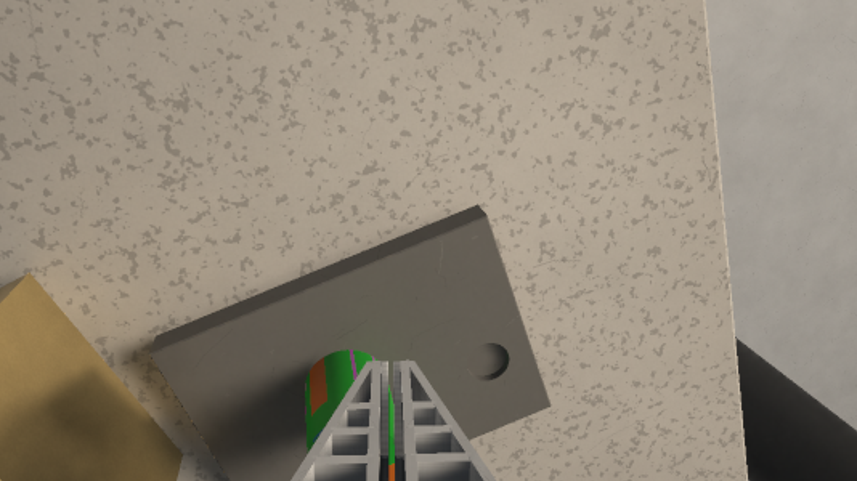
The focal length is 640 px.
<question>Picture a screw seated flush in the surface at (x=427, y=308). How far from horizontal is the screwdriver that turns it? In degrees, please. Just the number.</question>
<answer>90</answer>
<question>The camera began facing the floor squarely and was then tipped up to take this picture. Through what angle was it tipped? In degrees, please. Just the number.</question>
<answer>24</answer>
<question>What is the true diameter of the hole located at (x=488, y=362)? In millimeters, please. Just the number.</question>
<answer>15</answer>
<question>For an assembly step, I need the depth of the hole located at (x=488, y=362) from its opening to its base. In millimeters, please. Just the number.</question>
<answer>3</answer>
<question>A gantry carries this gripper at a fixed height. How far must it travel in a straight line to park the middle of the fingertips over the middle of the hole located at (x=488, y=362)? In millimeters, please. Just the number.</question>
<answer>58</answer>
